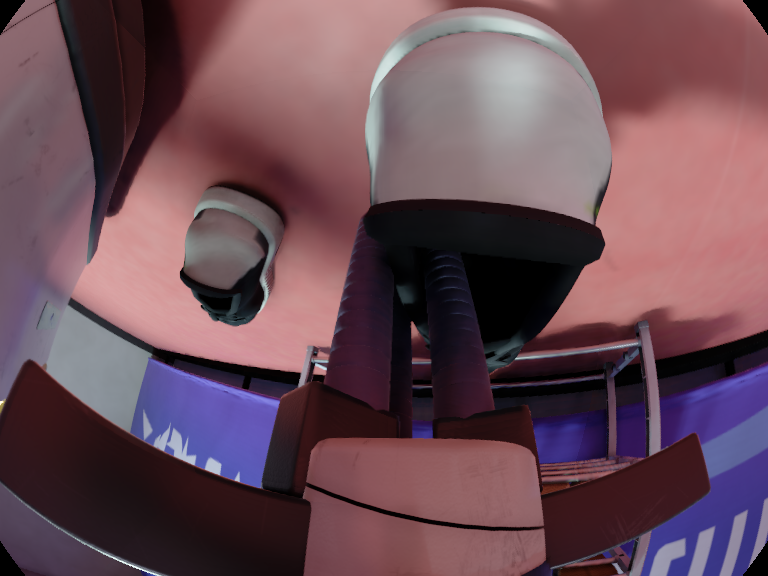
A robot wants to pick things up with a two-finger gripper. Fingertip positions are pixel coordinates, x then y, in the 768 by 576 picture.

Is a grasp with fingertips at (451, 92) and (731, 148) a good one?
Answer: No

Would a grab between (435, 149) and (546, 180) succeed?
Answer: No

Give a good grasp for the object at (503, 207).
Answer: [[310, 152], [650, 172]]

